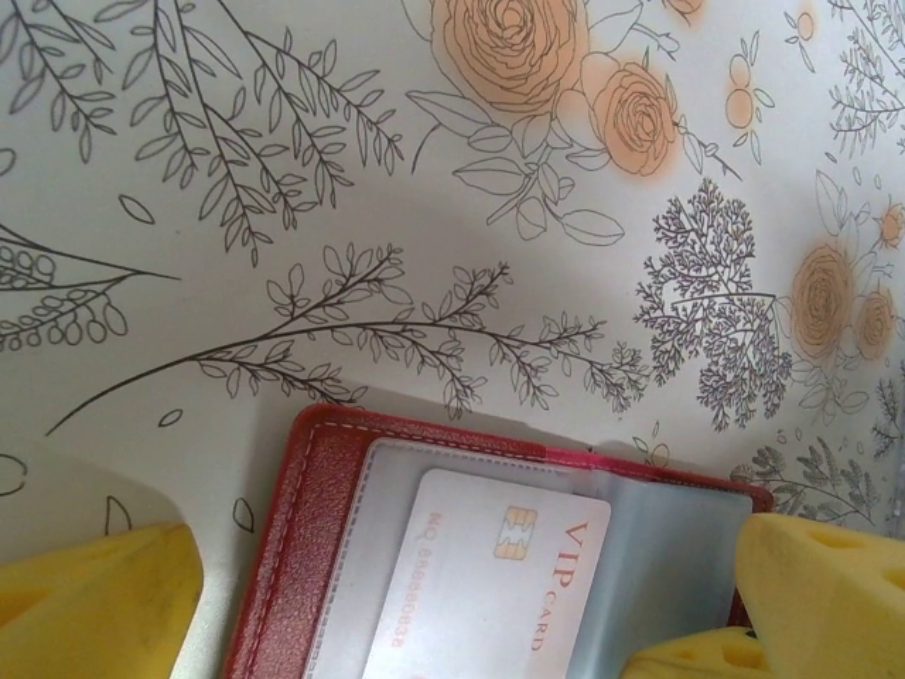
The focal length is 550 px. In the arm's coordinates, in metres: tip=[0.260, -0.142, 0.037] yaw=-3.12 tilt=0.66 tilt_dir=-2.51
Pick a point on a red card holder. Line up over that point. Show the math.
Red card holder: pixel (331, 437)
Going straight down, the gripper lands at: (412, 503)
Error right in the picture ~ -0.016 m
Error up in the picture ~ 0.016 m
Picture right, in the arm's axes = (cos(yaw), sin(yaw)) = (cos(-3.12), sin(-3.12)) = (-1.000, -0.022)
Picture up, in the arm's axes = (-sin(yaw), cos(yaw)) = (0.022, -1.000)
Move = error right * picture right + error up * picture up = -0.016 * (-1.000, -0.022) + 0.016 * (0.022, -1.000) = (0.016, -0.016) m
New position = tip + move = (0.260, -0.142) + (0.016, -0.016) = (0.276, -0.158) m
Distance to move = sqrt(0.016**2 + (-0.016)**2) = 0.023 m
Lined up before the move (within 0.02 m)? 0.023 >= 0.02, so no
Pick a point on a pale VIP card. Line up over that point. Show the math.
Pale VIP card: pixel (498, 558)
Going straight down, the gripper lands at: (412, 503)
Error right in the picture ~ 0.021 m
Error up in the picture ~ -0.016 m
Picture right, in the arm's axes = (cos(yaw), sin(yaw)) = (cos(-3.12), sin(-3.12)) = (-1.000, -0.022)
Picture up, in the arm's axes = (-sin(yaw), cos(yaw)) = (0.022, -1.000)
Move = error right * picture right + error up * picture up = 0.021 * (-1.000, -0.022) + (-0.016) * (0.022, -1.000) = (-0.021, 0.016) m
New position = tip + move = (0.260, -0.142) + (-0.021, 0.016) = (0.239, -0.126) m
Distance to move = sqrt((-0.021)**2 + 0.016**2) = 0.026 m
Lined up before the move (within 0.02 m)? 0.026 >= 0.02, so no
